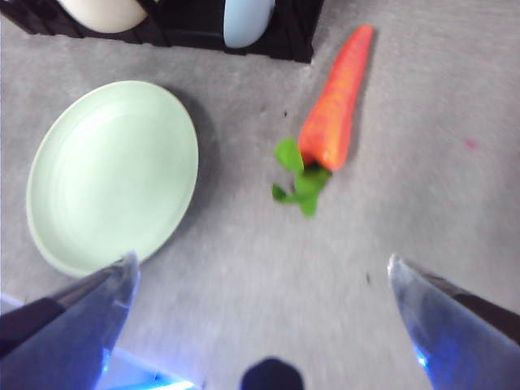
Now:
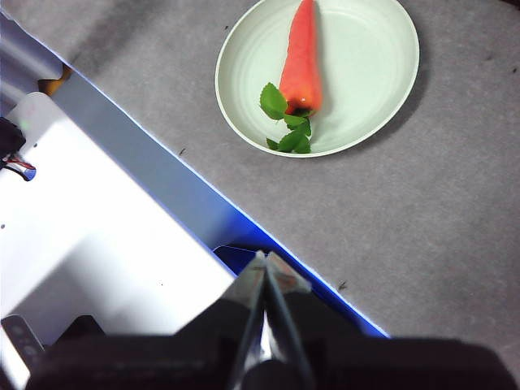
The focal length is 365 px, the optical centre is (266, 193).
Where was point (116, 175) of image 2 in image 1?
out of view
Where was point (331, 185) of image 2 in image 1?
[168, 281]
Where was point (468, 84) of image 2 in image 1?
[252, 140]
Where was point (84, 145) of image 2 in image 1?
out of view
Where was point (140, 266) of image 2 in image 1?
out of view
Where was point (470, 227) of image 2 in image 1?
[294, 276]
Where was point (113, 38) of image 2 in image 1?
out of view
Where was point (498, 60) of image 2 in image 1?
[270, 109]
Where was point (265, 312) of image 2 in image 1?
on the gripper
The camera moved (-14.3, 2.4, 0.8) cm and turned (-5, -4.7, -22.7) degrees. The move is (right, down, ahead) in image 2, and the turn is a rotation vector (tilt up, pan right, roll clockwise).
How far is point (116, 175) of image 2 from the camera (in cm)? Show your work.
Match in image 1: out of view, so can't triangulate
Depth: about 41.9 cm
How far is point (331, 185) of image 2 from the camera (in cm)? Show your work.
Match in image 1: (168, 281)
Lens distortion: small
With the camera's turn undone = (168, 281) rotated by (5, 4.7, 22.7) degrees = (181, 210)
Parallax in x = 181 - 331 = -150 px
Pixels from centre = 181 - 266 = -85 px
Depth = (focal length * move right - pixels from centre * move ahead) / parallax = (365 * (-14.3) - (-85) * 0.8) / (-150) = (-5219.5 - (-68)) / (-150) = -5151.5 / (-150) = 34.3 cm
